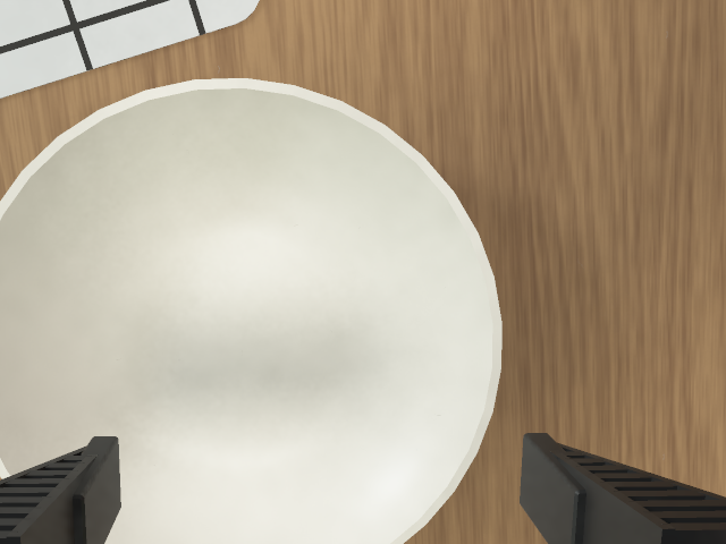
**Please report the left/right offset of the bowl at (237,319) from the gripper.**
0.025 m to the left

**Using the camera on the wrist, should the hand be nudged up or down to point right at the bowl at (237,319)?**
Up

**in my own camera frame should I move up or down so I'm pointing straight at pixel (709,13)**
Up

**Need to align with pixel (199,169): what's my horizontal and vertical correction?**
0.037 m to the left, 0.068 m up

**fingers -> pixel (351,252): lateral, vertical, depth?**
0.016 m to the right, 0.038 m up, 0.093 m forward

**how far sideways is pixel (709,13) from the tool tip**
0.140 m to the right

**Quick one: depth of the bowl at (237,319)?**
Approx. 0.247 m

